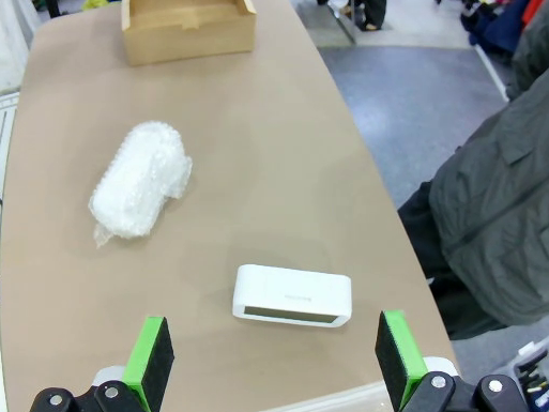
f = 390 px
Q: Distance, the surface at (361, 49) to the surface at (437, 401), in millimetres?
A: I get 2421 mm.
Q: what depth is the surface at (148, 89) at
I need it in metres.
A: Roughly 0.649 m.
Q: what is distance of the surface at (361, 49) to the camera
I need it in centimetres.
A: That's 223.0 cm.
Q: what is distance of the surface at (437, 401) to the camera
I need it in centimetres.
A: Close to 8.5 cm.
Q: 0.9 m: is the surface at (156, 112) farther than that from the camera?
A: No.
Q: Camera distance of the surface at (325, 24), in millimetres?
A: Roughly 2313 mm.
